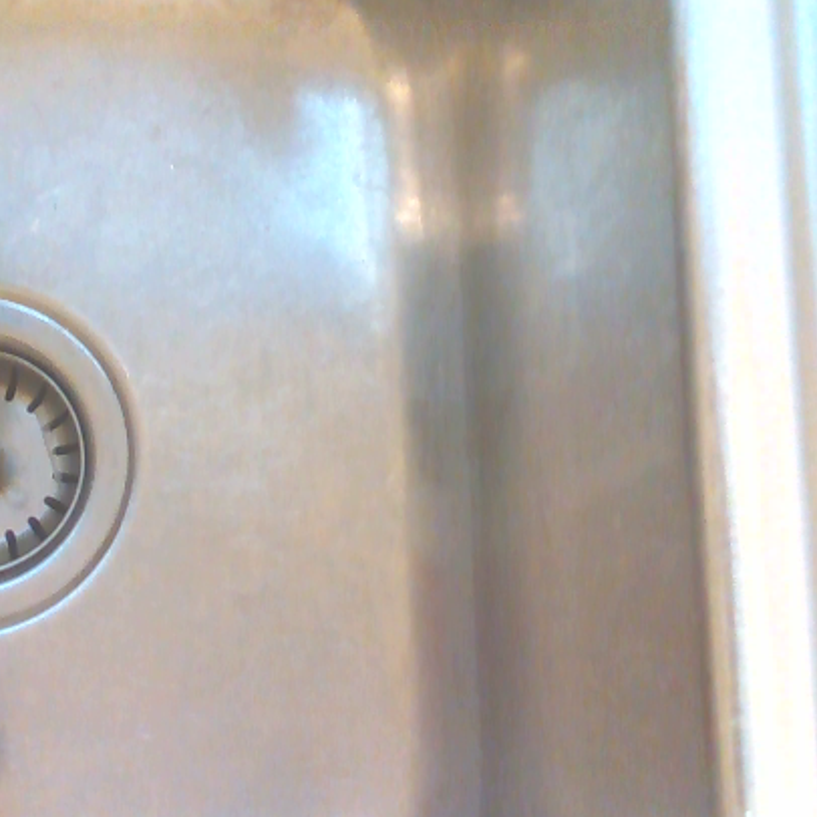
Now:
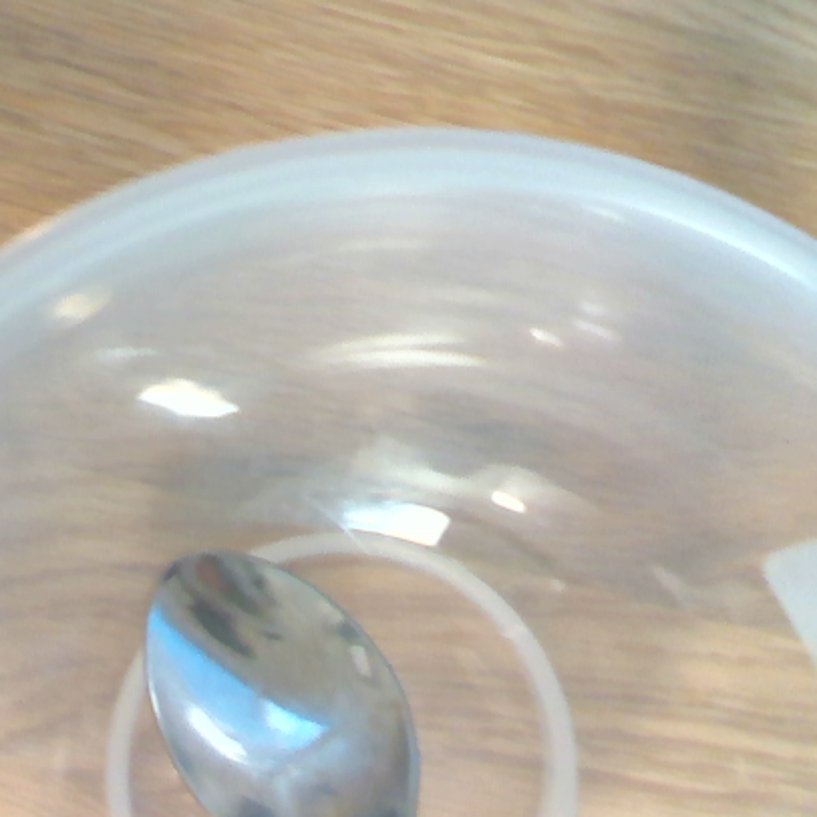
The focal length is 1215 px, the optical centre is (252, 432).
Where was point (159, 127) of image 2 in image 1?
out of view
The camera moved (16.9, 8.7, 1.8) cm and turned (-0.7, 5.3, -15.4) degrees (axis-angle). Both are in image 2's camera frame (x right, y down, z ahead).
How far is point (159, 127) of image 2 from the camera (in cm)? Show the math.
Same point in image 1: out of view, so can't triangulate
Depth ≈ 20.8 cm
